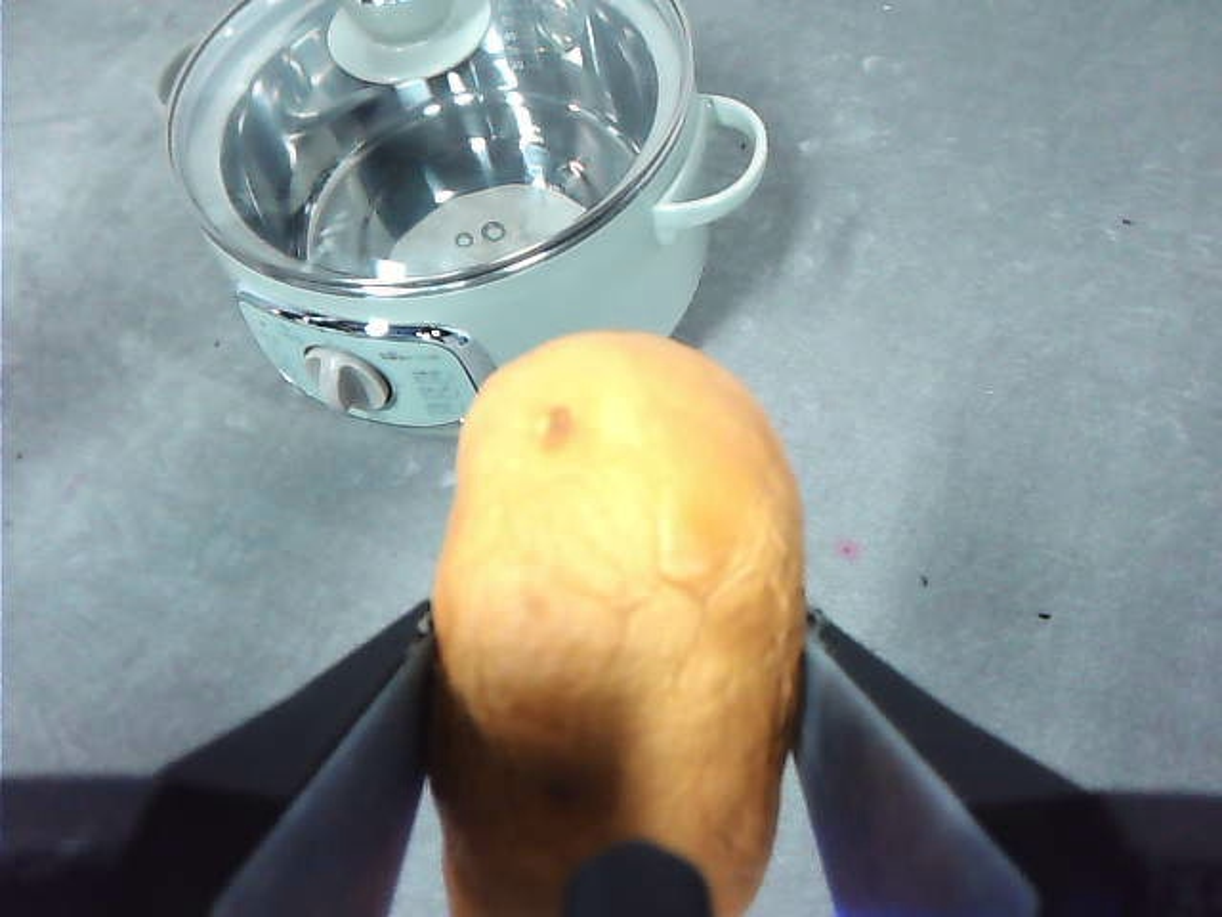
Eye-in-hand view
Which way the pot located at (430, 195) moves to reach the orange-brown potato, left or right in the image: right.
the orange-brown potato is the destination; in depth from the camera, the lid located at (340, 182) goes closer
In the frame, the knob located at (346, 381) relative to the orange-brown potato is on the left.
